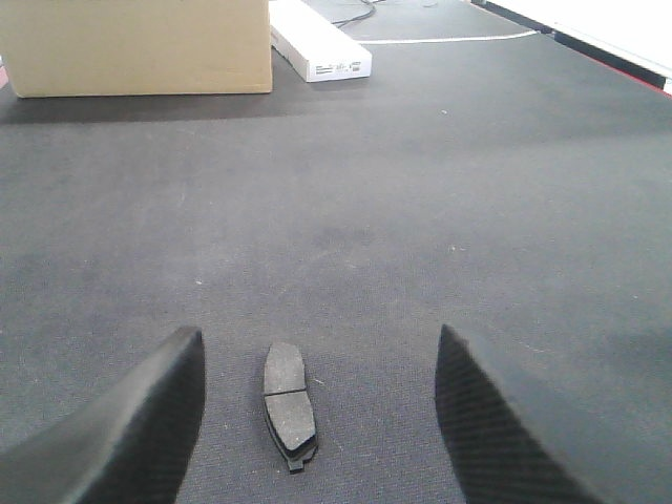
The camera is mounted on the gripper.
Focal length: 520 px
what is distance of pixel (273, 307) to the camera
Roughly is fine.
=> About 48 cm from the camera.
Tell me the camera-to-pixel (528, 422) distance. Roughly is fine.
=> That's 8 cm.
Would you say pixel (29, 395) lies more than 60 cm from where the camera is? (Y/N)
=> N
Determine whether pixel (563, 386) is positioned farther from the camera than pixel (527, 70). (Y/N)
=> N
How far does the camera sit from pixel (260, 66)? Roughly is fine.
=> Depth: 93 cm.
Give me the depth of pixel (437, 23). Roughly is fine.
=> Close to 146 cm.
